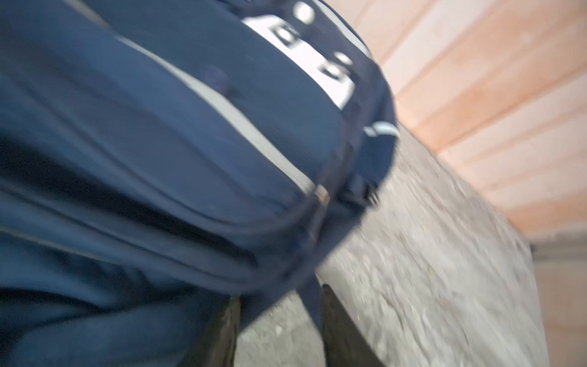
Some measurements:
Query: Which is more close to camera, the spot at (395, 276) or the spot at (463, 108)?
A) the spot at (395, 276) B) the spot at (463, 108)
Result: A
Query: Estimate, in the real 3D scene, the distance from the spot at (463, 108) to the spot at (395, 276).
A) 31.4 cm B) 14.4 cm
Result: A
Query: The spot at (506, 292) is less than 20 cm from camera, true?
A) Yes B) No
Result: B
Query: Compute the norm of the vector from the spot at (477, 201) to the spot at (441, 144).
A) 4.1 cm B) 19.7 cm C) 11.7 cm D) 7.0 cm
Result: C
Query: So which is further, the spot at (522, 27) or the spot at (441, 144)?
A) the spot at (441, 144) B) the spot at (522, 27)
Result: A
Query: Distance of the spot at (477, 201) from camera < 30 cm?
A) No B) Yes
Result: A
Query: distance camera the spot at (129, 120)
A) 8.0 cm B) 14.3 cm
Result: A
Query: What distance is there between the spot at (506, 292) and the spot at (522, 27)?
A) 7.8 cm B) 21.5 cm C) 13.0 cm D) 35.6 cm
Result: D
